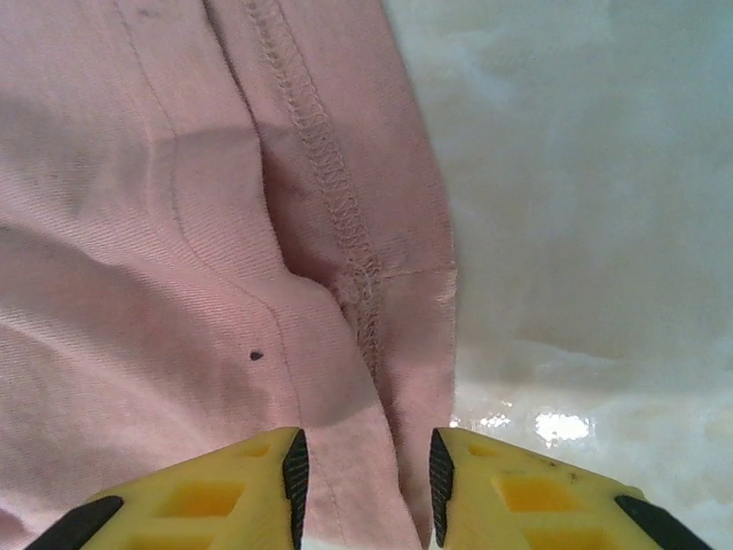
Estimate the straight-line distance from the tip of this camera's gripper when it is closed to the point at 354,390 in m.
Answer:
0.02

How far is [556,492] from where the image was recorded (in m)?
0.07

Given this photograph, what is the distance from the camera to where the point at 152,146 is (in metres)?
0.10

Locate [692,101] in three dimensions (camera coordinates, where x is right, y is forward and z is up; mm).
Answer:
(61, 84, 34)

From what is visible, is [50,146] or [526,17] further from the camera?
[50,146]

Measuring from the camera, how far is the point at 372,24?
0.298 feet

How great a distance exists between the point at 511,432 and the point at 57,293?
115mm

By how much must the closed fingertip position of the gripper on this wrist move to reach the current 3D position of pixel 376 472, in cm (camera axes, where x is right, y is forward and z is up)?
(0.2, 1.7, -1.2)

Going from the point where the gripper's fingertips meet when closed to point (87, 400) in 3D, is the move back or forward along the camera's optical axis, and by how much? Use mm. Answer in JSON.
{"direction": "forward", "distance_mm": 23}

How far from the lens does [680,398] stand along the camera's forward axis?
99mm

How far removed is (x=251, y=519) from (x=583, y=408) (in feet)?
0.26

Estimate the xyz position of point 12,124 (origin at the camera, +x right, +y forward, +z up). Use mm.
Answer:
(-87, 109, 38)

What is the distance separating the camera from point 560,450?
108 millimetres

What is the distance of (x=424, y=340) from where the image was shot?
0.11m

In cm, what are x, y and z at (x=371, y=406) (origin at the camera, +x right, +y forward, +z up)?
(0.1, 10.6, -3.0)

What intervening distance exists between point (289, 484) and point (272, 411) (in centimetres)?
2.7

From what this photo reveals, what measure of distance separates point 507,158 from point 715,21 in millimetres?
41

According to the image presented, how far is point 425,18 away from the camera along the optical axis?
0.09 m

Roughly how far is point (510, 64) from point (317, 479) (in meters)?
0.10

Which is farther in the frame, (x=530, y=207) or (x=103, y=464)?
(x=103, y=464)

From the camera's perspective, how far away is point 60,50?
4.13 inches

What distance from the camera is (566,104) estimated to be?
3.47 inches

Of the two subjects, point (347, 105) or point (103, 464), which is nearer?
point (347, 105)

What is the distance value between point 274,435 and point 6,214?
3.32 inches

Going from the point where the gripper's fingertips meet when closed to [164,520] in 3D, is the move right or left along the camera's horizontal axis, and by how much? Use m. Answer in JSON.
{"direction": "left", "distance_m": 0.028}
